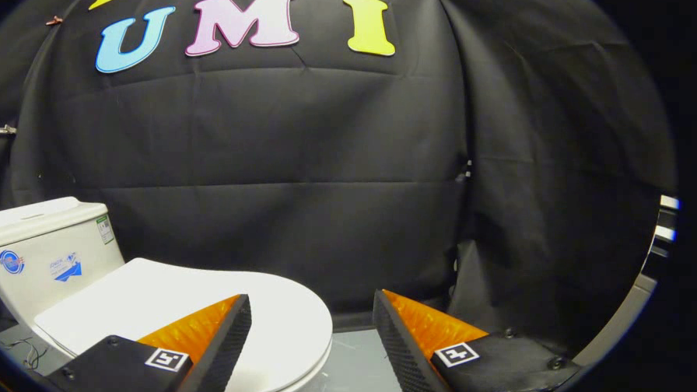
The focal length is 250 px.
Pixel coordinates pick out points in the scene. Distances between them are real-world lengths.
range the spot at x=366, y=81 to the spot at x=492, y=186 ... 0.54 m.
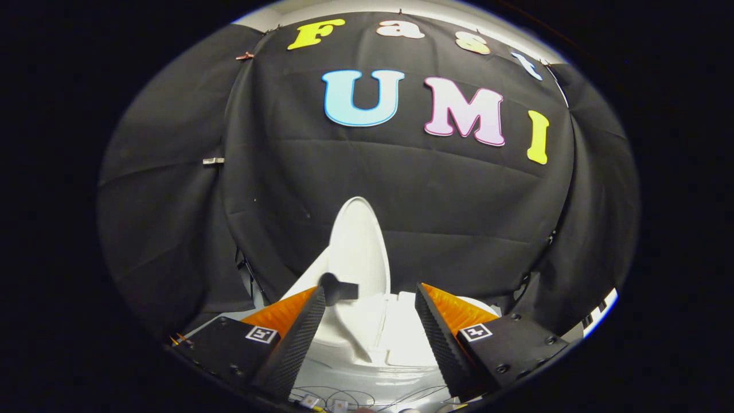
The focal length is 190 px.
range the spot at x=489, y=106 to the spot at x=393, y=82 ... 0.43 m.
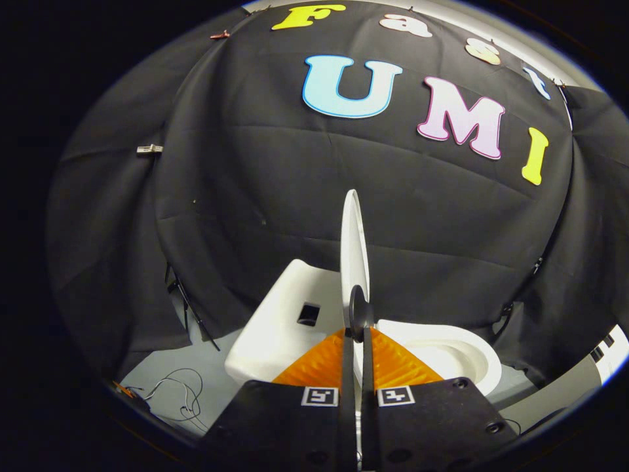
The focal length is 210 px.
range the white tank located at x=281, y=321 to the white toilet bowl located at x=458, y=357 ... 0.61 m.
